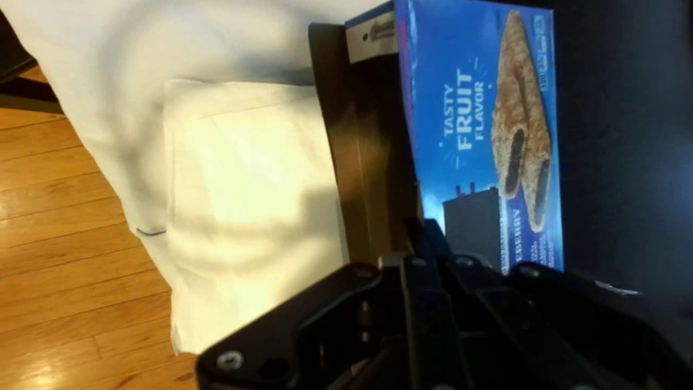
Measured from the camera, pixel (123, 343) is 1014 mm away.
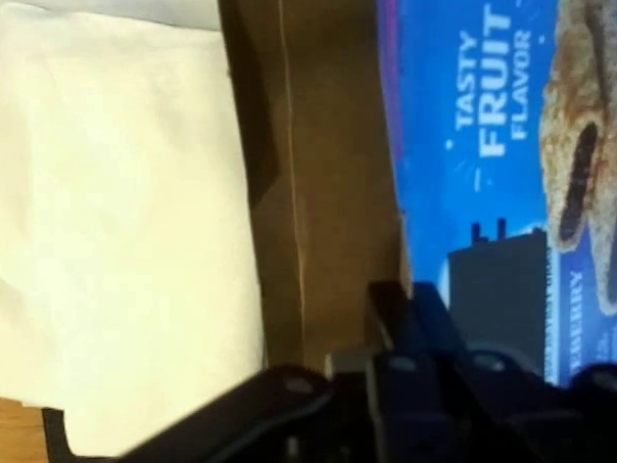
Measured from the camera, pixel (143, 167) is 288 mm away.
